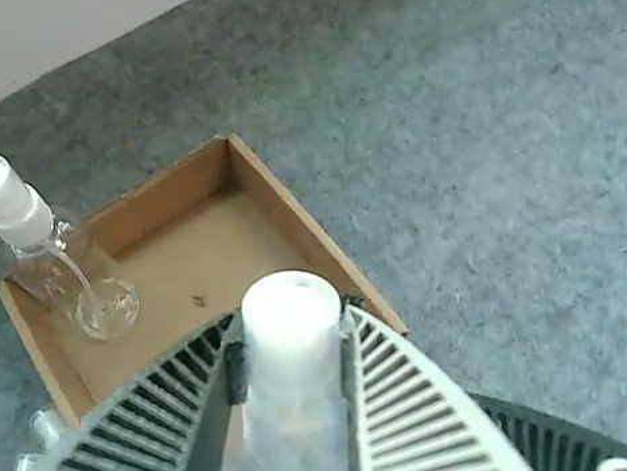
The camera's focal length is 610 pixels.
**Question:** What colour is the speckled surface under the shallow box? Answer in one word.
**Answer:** Grey

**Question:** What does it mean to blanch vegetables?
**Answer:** Boil briefly, then chill in ice water

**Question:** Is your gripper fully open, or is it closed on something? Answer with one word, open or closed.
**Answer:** Closed

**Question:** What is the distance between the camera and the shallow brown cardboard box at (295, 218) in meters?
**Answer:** 0.322 m.

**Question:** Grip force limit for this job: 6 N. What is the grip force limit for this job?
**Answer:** 6 N

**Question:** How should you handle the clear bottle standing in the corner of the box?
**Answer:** Grip it gently around the body and keep it upright so it doesn't tip or spill.

